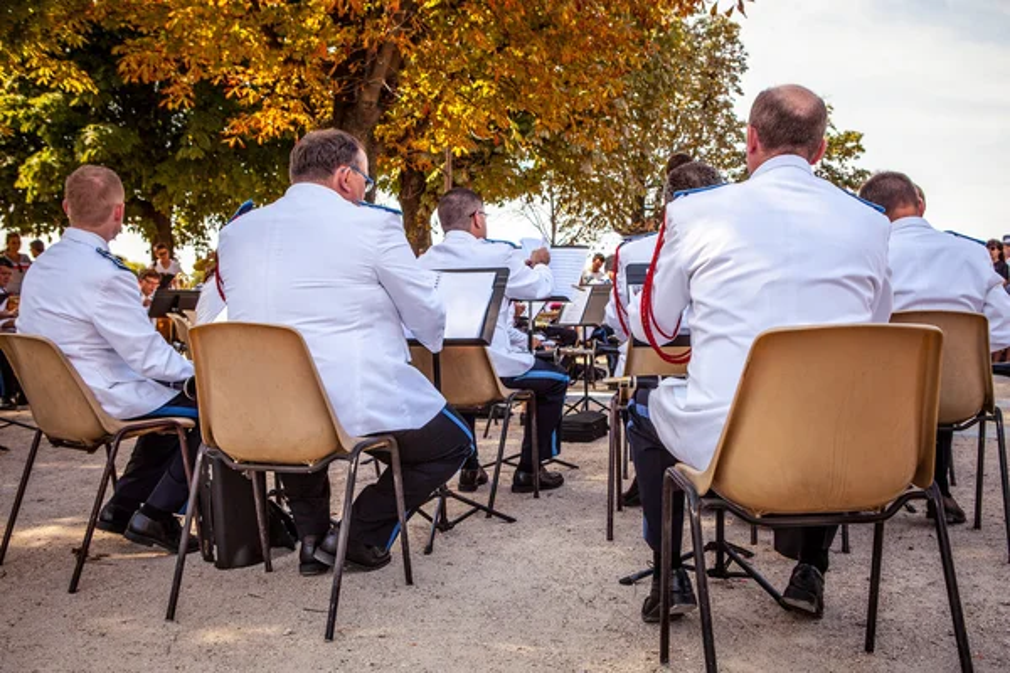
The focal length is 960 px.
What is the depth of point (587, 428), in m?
7.854
